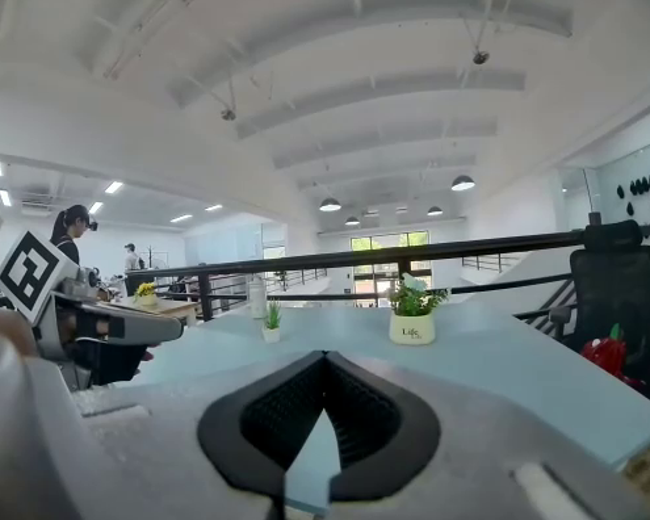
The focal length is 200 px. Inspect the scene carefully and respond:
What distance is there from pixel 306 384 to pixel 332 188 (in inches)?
249.97

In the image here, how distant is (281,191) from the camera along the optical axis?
5.308m

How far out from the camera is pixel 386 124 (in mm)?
3536

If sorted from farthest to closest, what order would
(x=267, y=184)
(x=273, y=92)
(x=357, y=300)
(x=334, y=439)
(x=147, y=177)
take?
1. (x=267, y=184)
2. (x=273, y=92)
3. (x=147, y=177)
4. (x=357, y=300)
5. (x=334, y=439)

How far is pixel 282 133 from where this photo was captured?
12.298 feet

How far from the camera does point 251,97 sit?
265.4 centimetres

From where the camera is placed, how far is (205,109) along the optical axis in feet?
8.340

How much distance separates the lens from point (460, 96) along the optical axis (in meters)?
2.555

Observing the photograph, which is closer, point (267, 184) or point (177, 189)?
point (177, 189)

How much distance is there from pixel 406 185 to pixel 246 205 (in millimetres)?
4568

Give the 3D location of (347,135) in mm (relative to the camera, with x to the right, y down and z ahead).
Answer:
(491, -2745, 3951)

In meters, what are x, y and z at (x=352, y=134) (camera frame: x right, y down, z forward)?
(0.604, -2.760, 3.915)

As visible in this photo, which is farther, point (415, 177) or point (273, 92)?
point (415, 177)

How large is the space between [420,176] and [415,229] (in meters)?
1.641

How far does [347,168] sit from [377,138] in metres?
1.243

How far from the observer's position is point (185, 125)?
254.4cm

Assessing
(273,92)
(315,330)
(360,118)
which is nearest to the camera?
(315,330)

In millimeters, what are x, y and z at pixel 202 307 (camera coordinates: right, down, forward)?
(-951, 377, 1395)

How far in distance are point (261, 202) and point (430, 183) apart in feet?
15.866

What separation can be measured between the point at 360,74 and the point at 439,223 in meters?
4.964

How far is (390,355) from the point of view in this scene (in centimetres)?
44.4

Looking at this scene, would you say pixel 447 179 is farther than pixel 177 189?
Yes

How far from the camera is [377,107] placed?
3.100 meters
